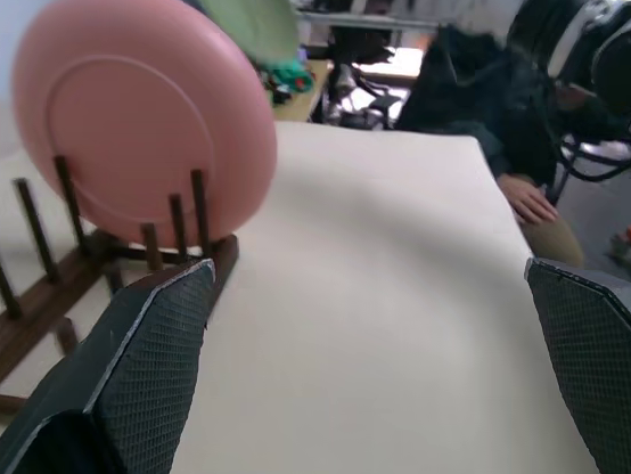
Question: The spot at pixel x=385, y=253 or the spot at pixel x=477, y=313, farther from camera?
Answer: the spot at pixel x=385, y=253

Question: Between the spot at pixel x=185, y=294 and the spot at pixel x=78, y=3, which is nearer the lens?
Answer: the spot at pixel x=185, y=294

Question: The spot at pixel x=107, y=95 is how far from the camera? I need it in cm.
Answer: 29.2 cm

